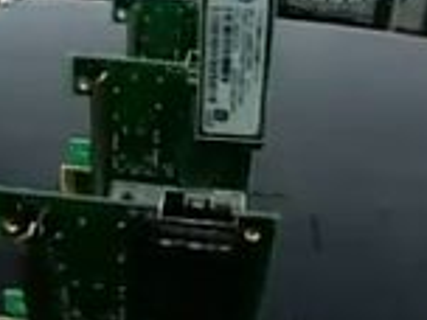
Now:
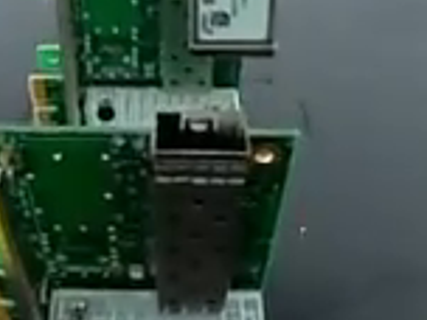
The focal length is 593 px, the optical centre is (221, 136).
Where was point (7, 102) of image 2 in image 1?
[39, 182]
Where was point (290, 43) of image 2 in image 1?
[307, 159]
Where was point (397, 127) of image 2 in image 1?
[402, 240]
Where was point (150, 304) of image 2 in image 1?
out of view
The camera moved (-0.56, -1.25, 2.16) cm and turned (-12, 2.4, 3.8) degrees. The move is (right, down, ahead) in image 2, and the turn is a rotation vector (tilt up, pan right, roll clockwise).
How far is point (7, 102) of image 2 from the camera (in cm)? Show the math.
Match in image 1: (39, 182)
Lens distortion: too large to triangulate
Estimated depth ≈ 33.9 cm
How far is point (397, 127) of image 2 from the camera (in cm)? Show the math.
Match in image 1: (402, 240)
Lens distortion: too large to triangulate
Estimated depth ≈ 34.7 cm
